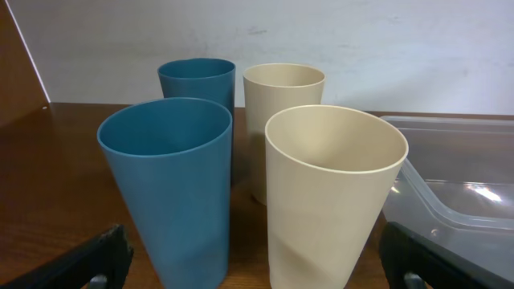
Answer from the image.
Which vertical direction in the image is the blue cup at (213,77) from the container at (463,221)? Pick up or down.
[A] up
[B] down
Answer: [A] up
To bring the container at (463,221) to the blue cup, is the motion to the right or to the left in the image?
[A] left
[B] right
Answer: [A] left
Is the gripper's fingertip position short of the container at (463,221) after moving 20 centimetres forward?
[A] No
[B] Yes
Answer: [A] No
